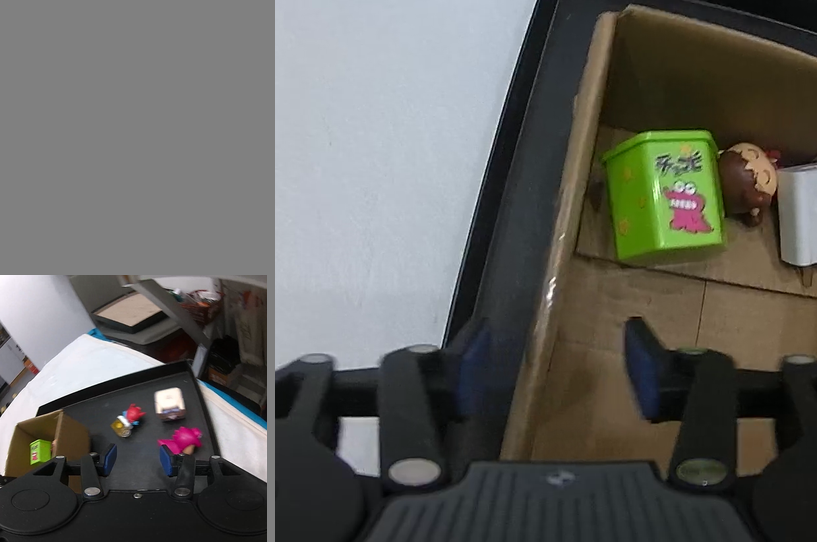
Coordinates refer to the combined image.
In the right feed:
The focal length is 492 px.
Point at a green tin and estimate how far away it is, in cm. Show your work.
Location: (663, 197)
Edge pixels: (656, 131), (671, 253)
Size in pixels = √((671 - 656)² + (253 - 131)²) = 123 px
Real size ≈ 5.2 cm
Distance = focal length · real size / size in pixels = 492 · 5.2 / 123 = 20.8 cm
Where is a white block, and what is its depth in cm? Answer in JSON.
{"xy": [815, 213], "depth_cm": 21.3}
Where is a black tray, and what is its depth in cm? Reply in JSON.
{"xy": [511, 140], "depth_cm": 26.0}
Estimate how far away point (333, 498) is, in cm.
5.1
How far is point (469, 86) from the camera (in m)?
0.283
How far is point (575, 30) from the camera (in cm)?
28.6
